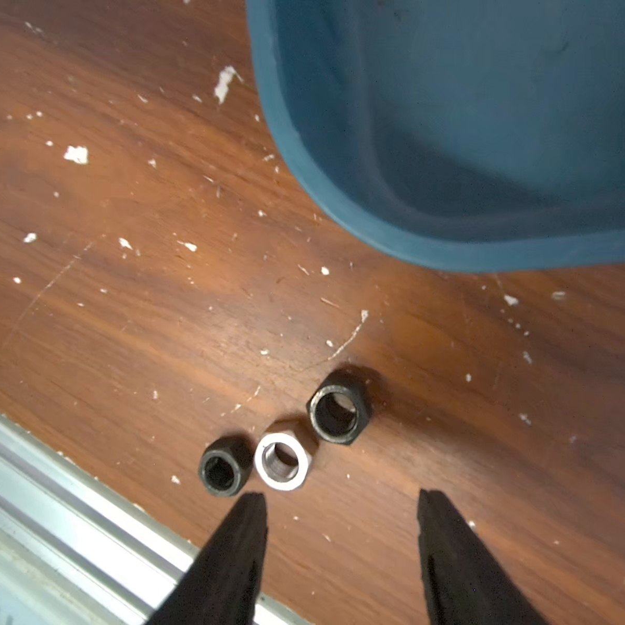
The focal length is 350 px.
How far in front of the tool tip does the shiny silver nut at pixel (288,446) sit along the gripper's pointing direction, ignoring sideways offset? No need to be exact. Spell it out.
fifty-five millimetres

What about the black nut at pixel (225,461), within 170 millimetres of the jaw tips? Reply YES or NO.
YES

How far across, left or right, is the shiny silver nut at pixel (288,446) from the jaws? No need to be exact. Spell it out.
left twenty-three millimetres

